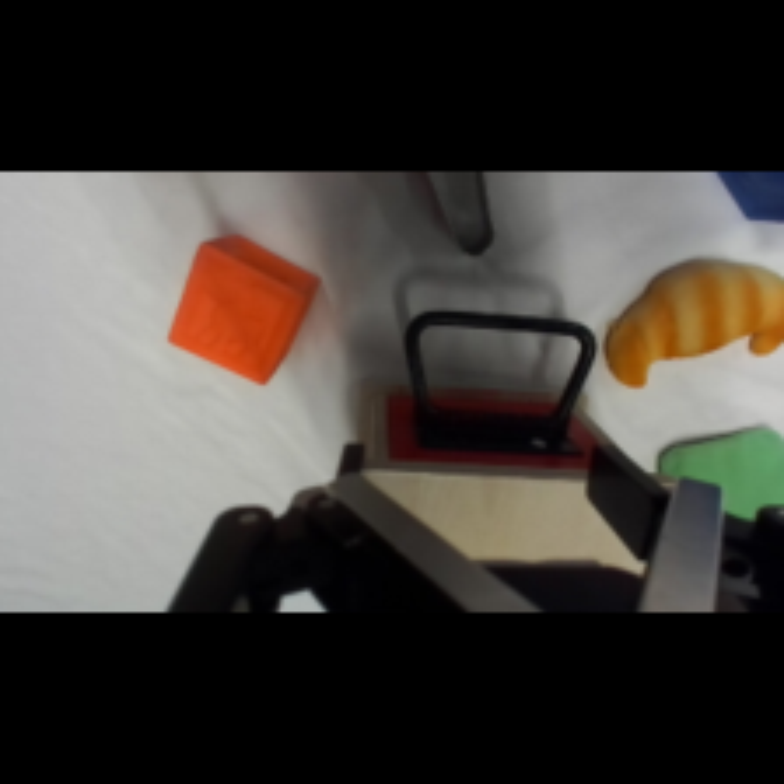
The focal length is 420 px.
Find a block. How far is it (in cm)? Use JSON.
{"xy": [243, 309], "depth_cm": 21.8}
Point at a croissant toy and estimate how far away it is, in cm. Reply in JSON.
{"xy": [701, 320], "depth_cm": 24.9}
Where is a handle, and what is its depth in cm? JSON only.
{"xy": [498, 372], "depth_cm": 28.6}
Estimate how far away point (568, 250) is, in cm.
25.6
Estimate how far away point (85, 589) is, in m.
0.358
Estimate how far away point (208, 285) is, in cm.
21.2
